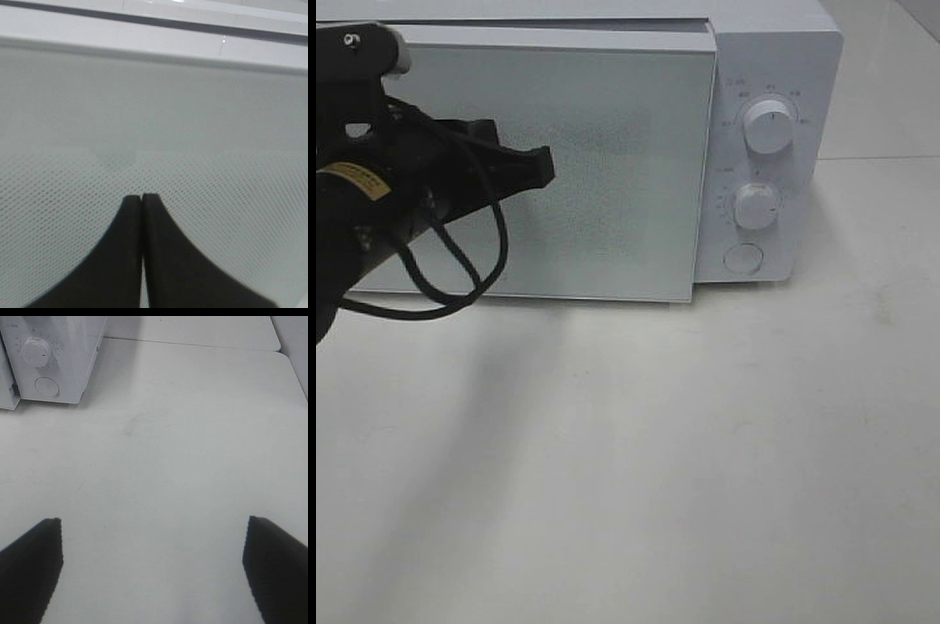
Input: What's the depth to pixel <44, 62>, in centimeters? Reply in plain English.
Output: From where the picture was taken, pixel <44, 62> is about 14.1 centimeters away.
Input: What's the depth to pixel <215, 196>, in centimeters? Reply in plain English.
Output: From where the picture was taken, pixel <215, 196> is about 20.4 centimeters away.
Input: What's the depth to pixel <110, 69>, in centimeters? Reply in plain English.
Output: From where the picture was taken, pixel <110, 69> is about 15.0 centimeters away.
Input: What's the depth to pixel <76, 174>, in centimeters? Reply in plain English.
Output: From where the picture was taken, pixel <76, 174> is about 17.3 centimeters away.
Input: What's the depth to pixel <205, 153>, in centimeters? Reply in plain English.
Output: From where the picture was taken, pixel <205, 153> is about 18.8 centimeters away.
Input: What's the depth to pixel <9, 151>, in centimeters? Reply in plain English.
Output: From where the picture was taken, pixel <9, 151> is about 15.7 centimeters away.
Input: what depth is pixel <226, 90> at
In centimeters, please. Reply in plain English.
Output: The picture puts pixel <226, 90> at a depth of 17.1 centimeters.
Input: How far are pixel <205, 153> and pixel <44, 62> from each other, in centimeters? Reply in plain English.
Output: The vector from pixel <205, 153> to pixel <44, 62> has a length of 10.1 centimeters.
